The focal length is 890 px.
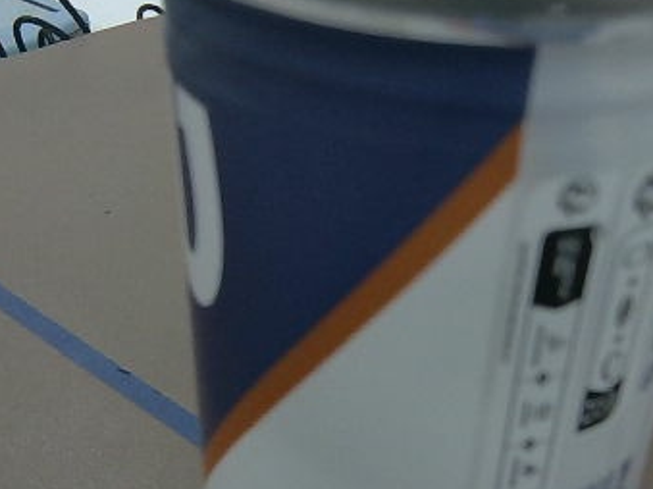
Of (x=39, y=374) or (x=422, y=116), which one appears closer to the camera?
(x=422, y=116)

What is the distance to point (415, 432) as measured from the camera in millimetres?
105

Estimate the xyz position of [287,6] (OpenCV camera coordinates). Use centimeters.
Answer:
(-0.4, -2.2, 8.4)

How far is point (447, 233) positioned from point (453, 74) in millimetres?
17

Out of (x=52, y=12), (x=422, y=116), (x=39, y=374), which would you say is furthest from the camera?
(x=52, y=12)

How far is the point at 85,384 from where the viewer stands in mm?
348

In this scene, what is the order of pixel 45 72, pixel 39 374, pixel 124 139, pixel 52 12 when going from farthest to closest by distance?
pixel 52 12, pixel 45 72, pixel 124 139, pixel 39 374

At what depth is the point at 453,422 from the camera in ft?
0.339

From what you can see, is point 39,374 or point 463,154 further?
point 39,374

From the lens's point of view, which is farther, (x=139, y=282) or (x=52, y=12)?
(x=52, y=12)

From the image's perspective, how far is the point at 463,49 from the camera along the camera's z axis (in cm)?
7.9

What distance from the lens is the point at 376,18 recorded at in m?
0.080

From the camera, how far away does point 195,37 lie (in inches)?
3.82

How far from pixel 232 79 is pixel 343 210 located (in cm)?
1.8

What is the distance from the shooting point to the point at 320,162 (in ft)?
0.300

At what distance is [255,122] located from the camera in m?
0.095

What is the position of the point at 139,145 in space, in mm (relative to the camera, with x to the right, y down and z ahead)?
(-106, -56, 516)

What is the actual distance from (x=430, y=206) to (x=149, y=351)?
0.290m

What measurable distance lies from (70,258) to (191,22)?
0.339 metres

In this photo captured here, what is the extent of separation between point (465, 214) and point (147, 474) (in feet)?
0.811

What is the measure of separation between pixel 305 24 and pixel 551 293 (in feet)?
0.124

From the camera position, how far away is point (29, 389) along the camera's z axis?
34.4cm

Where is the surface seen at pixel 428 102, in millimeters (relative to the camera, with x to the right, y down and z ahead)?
(9, -13, 83)
